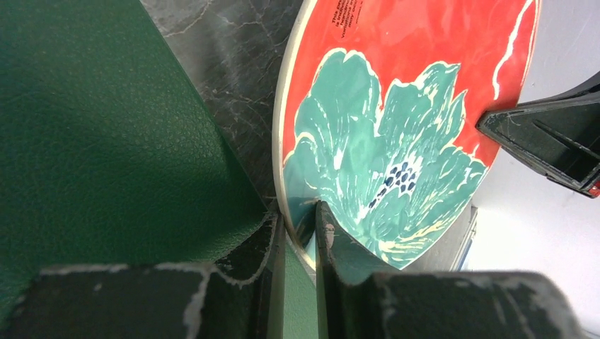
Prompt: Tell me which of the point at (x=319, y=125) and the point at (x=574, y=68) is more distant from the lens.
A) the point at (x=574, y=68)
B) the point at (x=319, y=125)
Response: A) the point at (x=574, y=68)

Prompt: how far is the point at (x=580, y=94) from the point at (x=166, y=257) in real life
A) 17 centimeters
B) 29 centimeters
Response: B) 29 centimeters

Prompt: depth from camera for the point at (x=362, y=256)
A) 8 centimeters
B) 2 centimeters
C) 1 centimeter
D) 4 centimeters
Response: A) 8 centimeters

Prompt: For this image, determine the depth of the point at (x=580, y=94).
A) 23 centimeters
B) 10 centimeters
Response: A) 23 centimeters

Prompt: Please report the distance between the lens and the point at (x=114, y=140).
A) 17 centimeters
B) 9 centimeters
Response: B) 9 centimeters

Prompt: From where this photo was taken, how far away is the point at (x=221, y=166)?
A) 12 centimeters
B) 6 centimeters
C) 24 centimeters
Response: A) 12 centimeters

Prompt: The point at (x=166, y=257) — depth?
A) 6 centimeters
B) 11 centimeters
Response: B) 11 centimeters

